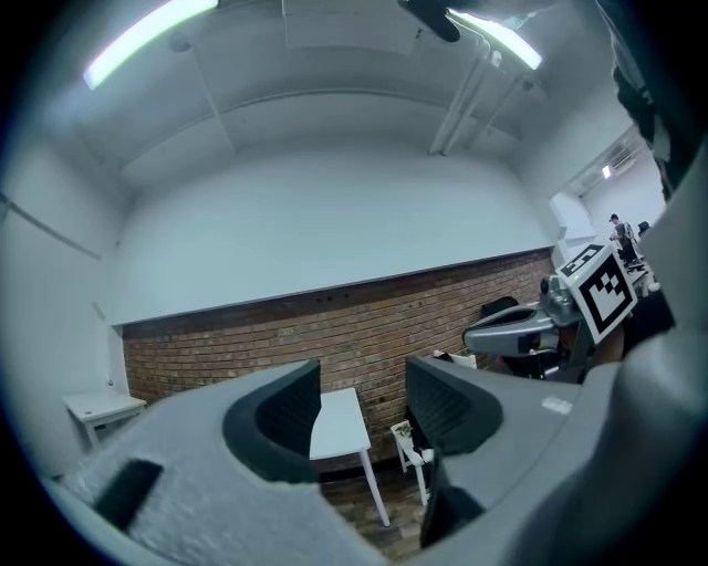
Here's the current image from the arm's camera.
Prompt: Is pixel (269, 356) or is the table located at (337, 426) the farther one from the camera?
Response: pixel (269, 356)

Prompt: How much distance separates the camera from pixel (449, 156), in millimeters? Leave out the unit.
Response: 1609

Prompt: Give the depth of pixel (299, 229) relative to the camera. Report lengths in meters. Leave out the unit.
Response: 1.121

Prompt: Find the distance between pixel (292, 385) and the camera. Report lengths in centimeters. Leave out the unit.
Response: 6.3

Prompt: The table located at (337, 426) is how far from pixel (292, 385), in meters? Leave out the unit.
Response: 0.774

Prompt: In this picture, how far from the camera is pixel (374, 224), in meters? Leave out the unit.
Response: 1.195

